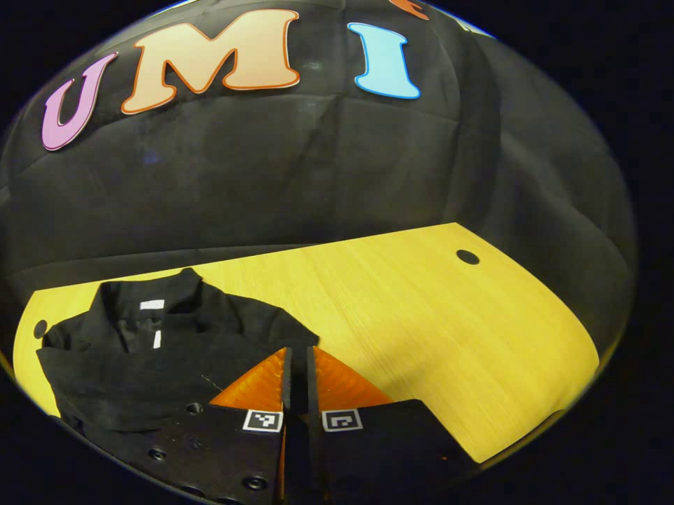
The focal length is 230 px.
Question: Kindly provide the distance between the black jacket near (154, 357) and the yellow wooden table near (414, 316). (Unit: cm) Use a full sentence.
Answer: Measured in 3D, the distance from the black jacket near (154, 357) to the yellow wooden table near (414, 316) is 32 cm.

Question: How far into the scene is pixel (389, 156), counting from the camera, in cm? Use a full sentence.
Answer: The camera sees pixel (389, 156) at a depth of 43 cm.

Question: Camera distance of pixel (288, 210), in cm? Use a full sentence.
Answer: Pixel (288, 210) has a depth from the camera of 44 cm.

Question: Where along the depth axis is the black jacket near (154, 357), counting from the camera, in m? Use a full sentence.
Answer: The depth of the black jacket near (154, 357) is 0.15 m.

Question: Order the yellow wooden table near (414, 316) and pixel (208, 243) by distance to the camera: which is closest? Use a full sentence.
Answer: In the depth comparison of the yellow wooden table near (414, 316) and pixel (208, 243), the closer one is the yellow wooden table near (414, 316).

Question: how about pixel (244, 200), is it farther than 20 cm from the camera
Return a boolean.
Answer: true

